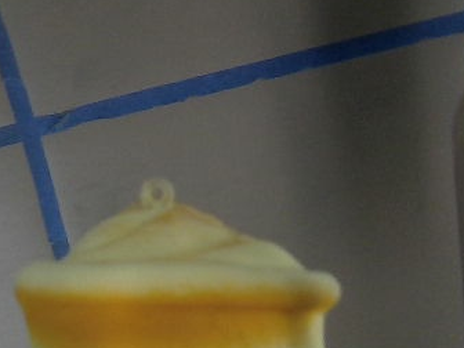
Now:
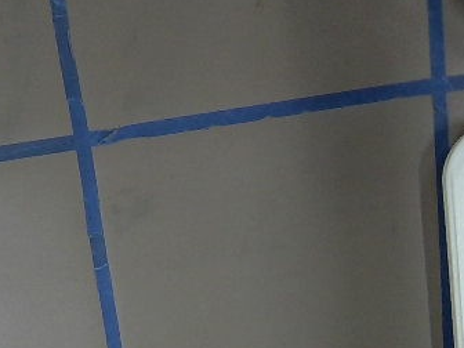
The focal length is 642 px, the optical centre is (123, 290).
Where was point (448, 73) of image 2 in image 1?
out of view
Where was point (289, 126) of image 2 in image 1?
[286, 88]
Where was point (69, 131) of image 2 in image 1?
[11, 120]
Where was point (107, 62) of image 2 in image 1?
[47, 27]
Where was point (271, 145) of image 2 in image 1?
[265, 115]
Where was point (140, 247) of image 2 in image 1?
hidden
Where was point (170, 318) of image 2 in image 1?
hidden
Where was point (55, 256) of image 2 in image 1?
[13, 269]
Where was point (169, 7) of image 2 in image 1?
out of view
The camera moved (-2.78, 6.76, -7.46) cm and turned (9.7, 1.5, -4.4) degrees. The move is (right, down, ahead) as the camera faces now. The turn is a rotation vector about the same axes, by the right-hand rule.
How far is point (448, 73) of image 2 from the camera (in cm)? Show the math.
Match in image 1: out of view, so can't triangulate
Depth by eye: about 42.2 cm
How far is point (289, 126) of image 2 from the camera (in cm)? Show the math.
Match in image 1: (286, 88)
Lens distortion: small
Without the rotation = (286, 88) rotated by (-9.7, -1.5, 4.4) degrees = (273, 215)
Disparity in y = 215 - 126 = 89 px
Pixels from centre = 215 - 290 = -75 px
Depth = (focal length * move down - pixels from centre * move ahead) / disparity = (642 * 6.76 - (-75) * (-7.46)) / 89 = (4339.92 - 559.5) / 89 = 3780.42 / 89 = 42.5 cm
